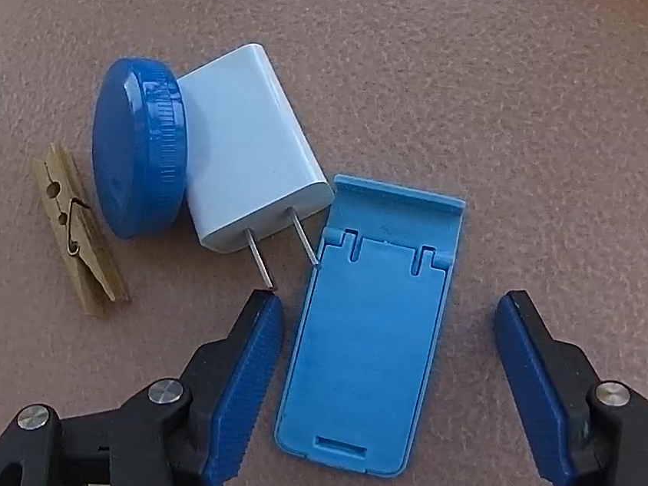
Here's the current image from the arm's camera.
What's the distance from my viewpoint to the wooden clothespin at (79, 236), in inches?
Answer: Approximately 4.7 in
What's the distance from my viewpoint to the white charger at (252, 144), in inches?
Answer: Approximately 4.5 in
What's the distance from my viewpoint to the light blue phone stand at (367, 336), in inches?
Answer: Approximately 4.6 in
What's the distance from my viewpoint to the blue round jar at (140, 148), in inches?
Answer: Approximately 3.9 in
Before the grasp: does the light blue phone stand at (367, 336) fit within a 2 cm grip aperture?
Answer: No
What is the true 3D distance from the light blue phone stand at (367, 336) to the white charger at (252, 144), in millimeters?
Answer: Approximately 57 mm
